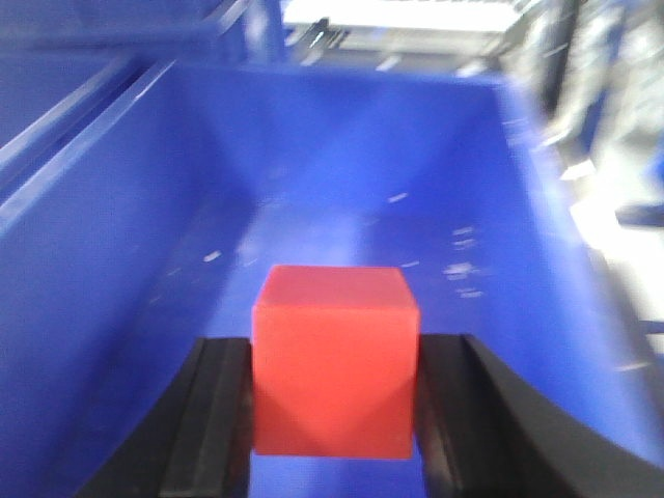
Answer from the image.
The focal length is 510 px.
Operator: Now find how far the red block near column 335, row 363 is from the spot at pixel column 329, row 107. Answer in millimeters. A rough figure will do. Answer in a sentence.
Robot: The actual distance between the spot at pixel column 329, row 107 and the red block near column 335, row 363 is close to 431 mm.
Operator: Tell me the distance from the camera to the spot at pixel column 329, row 107. Answer in millimeters. A rough figure will do. Answer in a sentence.
Robot: The distance between the lens and the spot at pixel column 329, row 107 is 511 mm.
Operator: Depth estimate for the red block near column 335, row 363, please. Answer in millimeters. A rough figure will do. Answer in a sentence.
Robot: Seen from the camera, the red block near column 335, row 363 lies at a depth of 107 mm.
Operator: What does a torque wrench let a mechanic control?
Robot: It lets them control how much torque is applied when tightening a bolt or nut.
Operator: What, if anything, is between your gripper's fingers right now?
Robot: A red block is between the two black fingers.
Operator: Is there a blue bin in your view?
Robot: Yes, there is.
Operator: Which one is more distant from the lens: the spot at pixel column 581, row 434 or the spot at pixel column 222, row 296? Answer in a sentence.
Robot: Measured from the camera, the farther of the spot at pixel column 581, row 434 and the spot at pixel column 222, row 296 is the spot at pixel column 222, row 296.
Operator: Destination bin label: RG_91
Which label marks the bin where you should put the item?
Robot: RG_91
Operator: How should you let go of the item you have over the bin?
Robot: Lower it gently, then open the fingers.
